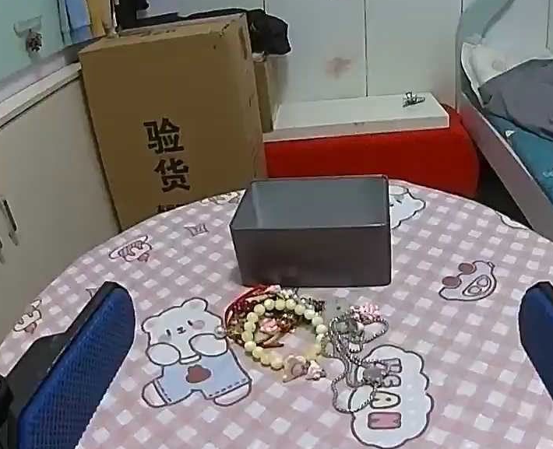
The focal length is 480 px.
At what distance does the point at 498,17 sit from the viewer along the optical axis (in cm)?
163.6

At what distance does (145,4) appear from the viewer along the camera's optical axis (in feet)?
5.233

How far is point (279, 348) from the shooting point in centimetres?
38.8

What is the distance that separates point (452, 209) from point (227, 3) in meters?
1.527

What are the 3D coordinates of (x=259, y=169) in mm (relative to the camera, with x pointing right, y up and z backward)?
(-52, 169, -1476)

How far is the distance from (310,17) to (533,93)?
89.1cm

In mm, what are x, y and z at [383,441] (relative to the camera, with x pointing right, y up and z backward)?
(67, -148, -296)

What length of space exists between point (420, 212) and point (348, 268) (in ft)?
0.470

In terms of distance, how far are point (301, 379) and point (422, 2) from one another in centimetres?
171.3

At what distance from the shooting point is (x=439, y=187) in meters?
1.688

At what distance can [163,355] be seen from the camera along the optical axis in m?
0.394

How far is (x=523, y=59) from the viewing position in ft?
5.328

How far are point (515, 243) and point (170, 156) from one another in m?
1.044

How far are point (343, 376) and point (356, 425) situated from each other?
0.154 feet

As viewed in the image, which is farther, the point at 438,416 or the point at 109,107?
the point at 109,107

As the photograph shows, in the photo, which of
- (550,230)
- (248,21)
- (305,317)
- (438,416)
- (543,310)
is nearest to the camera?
(543,310)

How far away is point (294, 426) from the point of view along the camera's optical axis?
0.319 metres

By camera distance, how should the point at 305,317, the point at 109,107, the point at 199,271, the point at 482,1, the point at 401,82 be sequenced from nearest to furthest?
1. the point at 305,317
2. the point at 199,271
3. the point at 109,107
4. the point at 482,1
5. the point at 401,82

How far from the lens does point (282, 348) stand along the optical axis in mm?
389

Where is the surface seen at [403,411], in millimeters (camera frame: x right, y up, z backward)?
(85, -134, -314)

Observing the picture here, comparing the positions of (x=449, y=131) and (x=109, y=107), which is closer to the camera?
(x=109, y=107)

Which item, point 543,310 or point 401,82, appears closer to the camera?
point 543,310

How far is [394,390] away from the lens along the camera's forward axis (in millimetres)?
332
